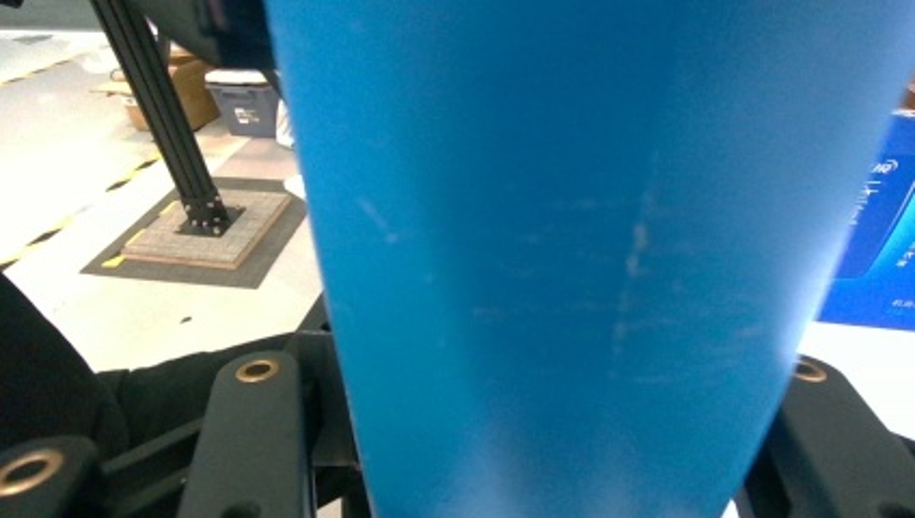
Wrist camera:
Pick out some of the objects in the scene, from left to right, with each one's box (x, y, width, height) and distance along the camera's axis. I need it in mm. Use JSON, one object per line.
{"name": "black metal post", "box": [91, 0, 144, 235], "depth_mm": 1271}
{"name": "cardboard box", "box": [93, 56, 125, 74], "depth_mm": 2244}
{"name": "gray storage bin", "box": [207, 73, 71, 65], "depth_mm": 2164}
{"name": "blue box", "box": [820, 112, 95, 218], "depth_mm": 321}

